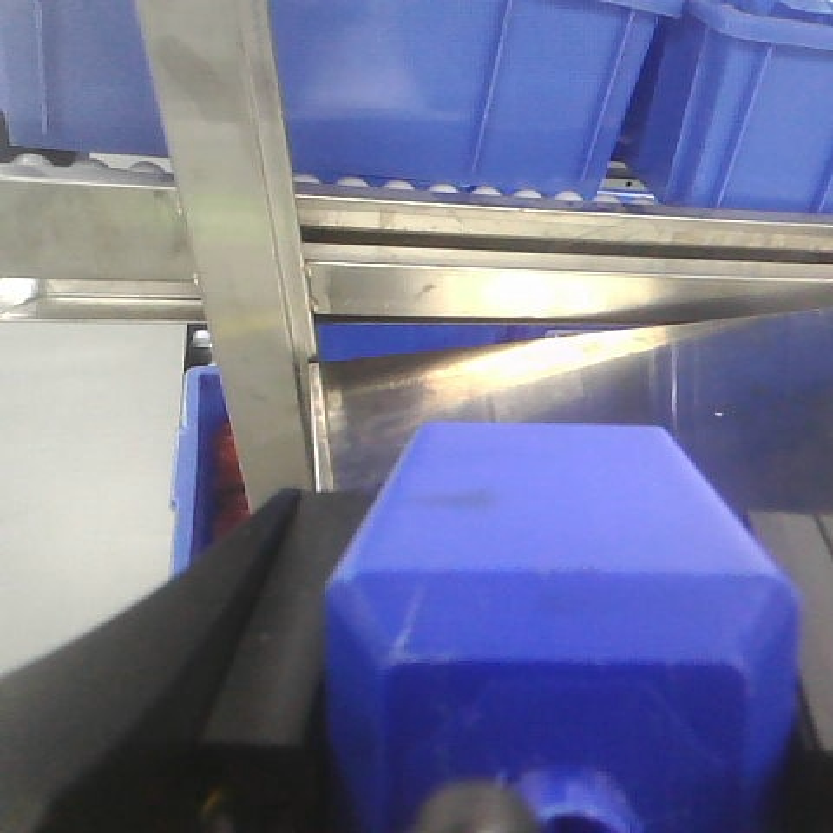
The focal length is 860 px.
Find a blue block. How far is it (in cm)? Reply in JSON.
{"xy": [561, 625], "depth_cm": 7.2}
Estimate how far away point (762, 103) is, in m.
0.658
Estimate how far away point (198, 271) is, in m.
0.517
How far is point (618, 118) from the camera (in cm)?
69.5
